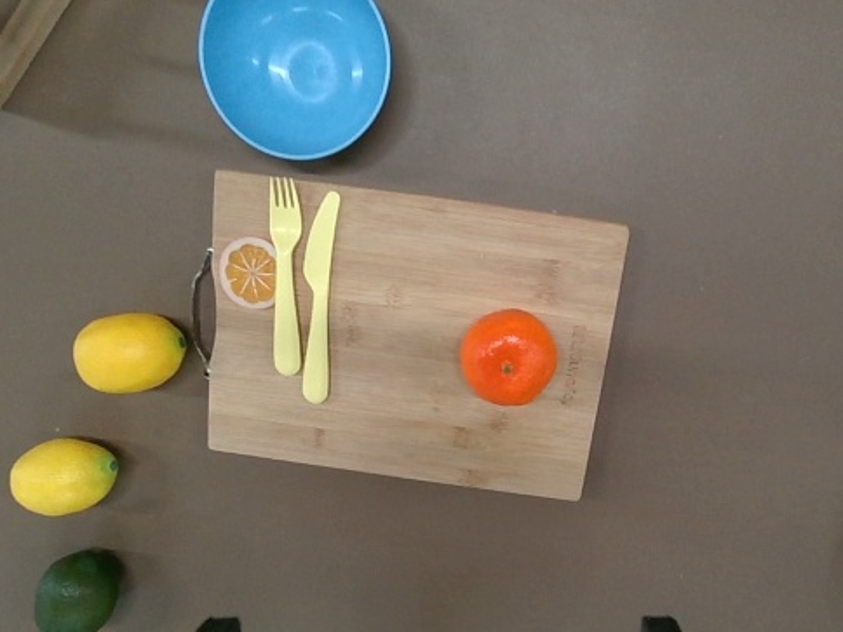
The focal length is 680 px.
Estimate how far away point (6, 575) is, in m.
0.647
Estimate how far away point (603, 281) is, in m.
0.545
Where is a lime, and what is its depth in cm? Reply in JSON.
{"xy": [80, 585], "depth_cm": 58.9}
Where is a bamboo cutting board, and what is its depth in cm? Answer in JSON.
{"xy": [424, 265], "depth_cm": 54.7}
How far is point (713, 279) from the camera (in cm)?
55.4
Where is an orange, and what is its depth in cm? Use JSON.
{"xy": [509, 352], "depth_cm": 50.5}
